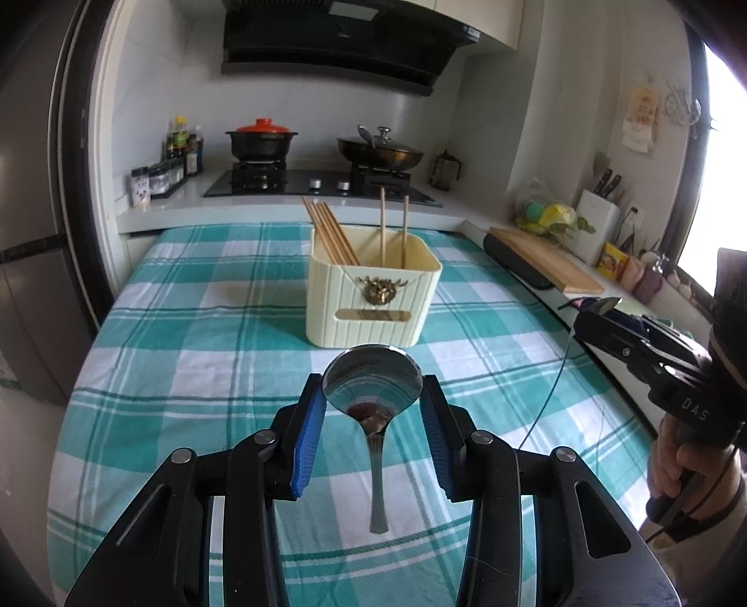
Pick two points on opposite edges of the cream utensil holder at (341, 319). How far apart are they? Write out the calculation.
Real size ≈ 15.4 cm
Opposite edges: (308, 285), (434, 292)
Size in the image = √((434 - 308)² + (292 - 285)²) = 126 px
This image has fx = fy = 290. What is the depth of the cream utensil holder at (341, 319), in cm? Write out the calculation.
Distance from the camera = focal length × real size / size in the image = 290 × 15.4 / 126 = 35.4 cm
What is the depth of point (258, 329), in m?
0.384
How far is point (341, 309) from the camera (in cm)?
34.8
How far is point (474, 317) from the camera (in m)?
0.500
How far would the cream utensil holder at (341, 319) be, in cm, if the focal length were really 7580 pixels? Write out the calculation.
Distance from the camera = focal length × real size / size in the image = 7580 × 15.4 / 126 = 926.4 cm
